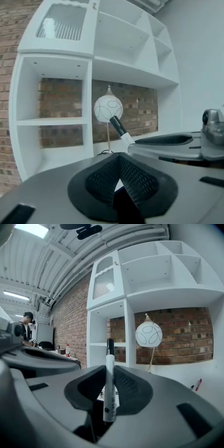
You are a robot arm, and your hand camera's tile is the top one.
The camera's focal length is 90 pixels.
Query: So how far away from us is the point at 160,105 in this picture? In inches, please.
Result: 31.7 inches
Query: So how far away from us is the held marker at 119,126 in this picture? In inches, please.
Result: 6.3 inches
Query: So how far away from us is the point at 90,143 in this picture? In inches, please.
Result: 13.1 inches
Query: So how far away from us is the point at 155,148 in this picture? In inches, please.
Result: 3.9 inches
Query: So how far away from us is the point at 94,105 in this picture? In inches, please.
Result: 25.4 inches
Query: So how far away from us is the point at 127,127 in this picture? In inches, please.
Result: 29.9 inches
